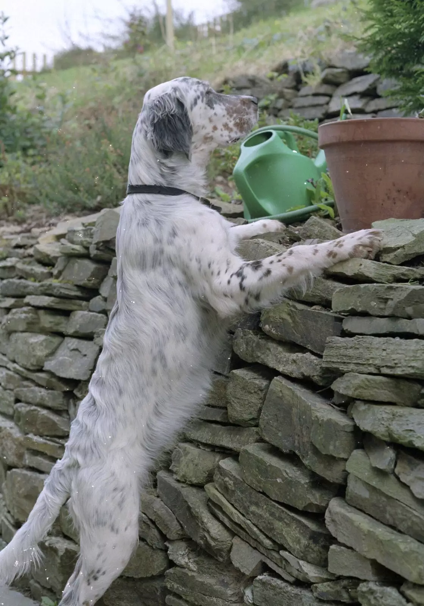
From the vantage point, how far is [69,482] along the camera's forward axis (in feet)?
9.50

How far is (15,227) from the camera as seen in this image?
6023 mm

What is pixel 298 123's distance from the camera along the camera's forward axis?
5.57 m

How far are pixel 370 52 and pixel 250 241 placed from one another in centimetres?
150

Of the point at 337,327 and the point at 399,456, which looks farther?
the point at 337,327

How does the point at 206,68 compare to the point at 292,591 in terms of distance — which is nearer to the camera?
the point at 292,591

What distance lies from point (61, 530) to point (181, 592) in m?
1.29

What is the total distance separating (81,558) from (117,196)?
11.4 ft

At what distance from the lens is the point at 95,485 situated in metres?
2.78

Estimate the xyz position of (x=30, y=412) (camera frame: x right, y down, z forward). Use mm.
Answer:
(-1334, 804, 4527)

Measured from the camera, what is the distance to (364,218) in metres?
2.93

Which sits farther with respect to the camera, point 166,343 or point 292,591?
point 166,343

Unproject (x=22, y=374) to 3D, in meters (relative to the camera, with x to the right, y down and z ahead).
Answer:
(-1.46, 0.55, 4.77)

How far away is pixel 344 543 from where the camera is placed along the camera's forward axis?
215 cm

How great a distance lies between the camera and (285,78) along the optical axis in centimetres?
684

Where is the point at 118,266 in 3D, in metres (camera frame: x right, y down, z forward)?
(-0.47, -0.18, 3.08)

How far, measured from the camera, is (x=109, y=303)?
13.5 feet

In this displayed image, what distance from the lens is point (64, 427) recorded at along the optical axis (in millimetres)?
4316

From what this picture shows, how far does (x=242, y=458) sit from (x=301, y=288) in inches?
31.1

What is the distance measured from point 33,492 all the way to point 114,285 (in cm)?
160

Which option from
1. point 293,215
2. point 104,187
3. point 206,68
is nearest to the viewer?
point 293,215

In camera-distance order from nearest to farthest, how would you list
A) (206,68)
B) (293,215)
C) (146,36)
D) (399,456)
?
(399,456), (293,215), (206,68), (146,36)

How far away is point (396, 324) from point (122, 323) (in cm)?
132
